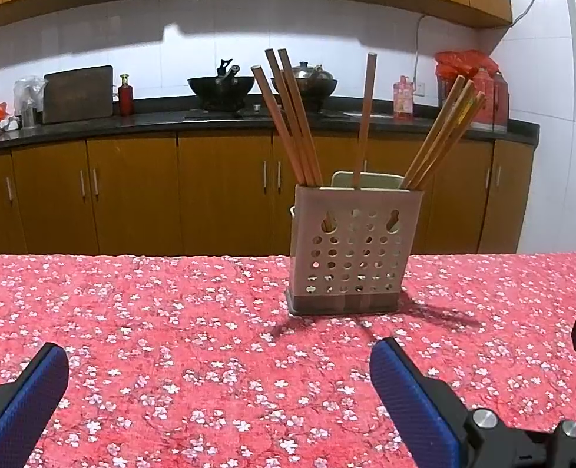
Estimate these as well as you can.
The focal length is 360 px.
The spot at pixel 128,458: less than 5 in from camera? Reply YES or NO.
NO
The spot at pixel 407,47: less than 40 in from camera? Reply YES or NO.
NO
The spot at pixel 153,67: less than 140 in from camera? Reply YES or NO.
YES
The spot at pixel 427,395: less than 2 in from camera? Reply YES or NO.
NO
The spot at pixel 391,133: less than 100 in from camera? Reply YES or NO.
YES
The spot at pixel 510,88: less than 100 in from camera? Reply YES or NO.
YES
